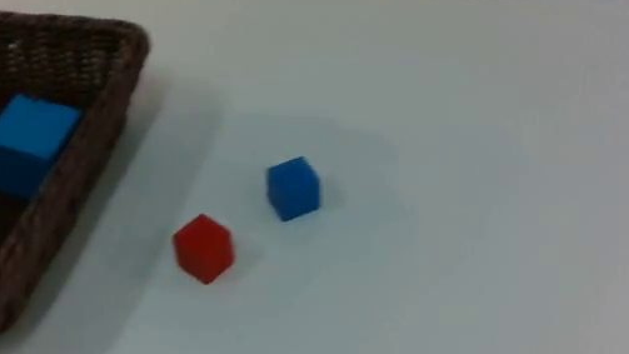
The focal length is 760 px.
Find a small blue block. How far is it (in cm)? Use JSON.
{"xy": [291, 185], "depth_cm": 51.9}
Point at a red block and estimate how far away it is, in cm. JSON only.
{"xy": [201, 248], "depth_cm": 48.8}
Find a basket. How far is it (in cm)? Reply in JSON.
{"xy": [90, 151], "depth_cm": 51.9}
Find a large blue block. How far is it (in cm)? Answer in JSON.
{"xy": [29, 139], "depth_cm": 51.3}
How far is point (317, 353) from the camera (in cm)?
46.1
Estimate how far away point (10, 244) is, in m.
0.442
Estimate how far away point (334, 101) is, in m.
0.621
